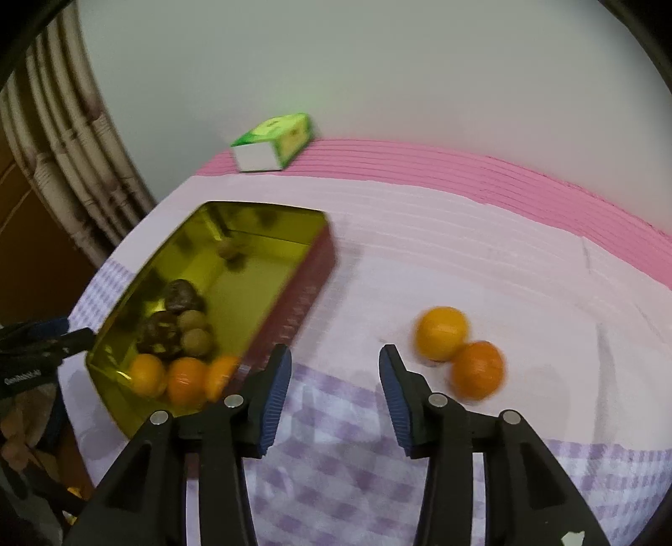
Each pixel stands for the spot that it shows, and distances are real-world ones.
### How far off is the point at <418, 307> from the point at <143, 358>?
9.3 in.

### need distance the point at <297, 73> to the point at <300, 344>
17.6 in.

### depth of the point at <143, 358>
6.8 in.

